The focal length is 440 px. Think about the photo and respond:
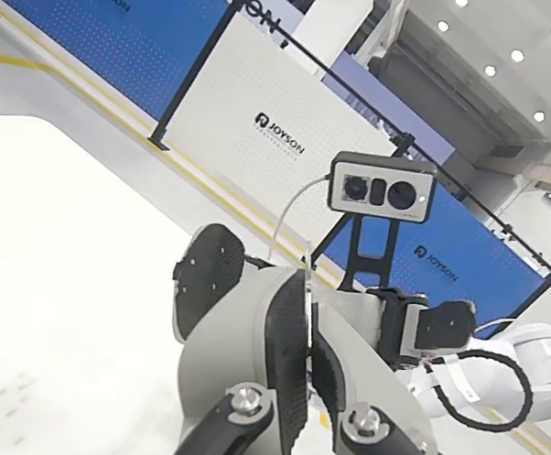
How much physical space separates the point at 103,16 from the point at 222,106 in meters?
0.986

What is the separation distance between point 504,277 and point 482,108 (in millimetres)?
5393

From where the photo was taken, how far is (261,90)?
3.242 meters

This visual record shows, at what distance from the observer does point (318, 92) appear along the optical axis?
10.392ft

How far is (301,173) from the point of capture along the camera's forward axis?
3326 mm

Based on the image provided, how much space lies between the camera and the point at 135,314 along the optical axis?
48.3 cm

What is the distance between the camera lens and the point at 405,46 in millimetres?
7664

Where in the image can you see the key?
(307, 269)

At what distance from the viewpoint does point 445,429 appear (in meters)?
2.617

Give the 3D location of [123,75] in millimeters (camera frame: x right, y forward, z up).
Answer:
(-1074, 3416, 1060)

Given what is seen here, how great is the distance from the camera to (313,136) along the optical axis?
10.633 ft

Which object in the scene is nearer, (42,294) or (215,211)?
(42,294)

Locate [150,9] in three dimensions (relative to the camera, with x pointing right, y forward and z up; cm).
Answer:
(-82.8, 326.3, 143.9)

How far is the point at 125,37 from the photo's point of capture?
10.960ft

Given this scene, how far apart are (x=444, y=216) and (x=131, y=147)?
2.220 m

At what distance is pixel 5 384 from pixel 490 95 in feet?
27.882

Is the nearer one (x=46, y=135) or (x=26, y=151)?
(x=26, y=151)
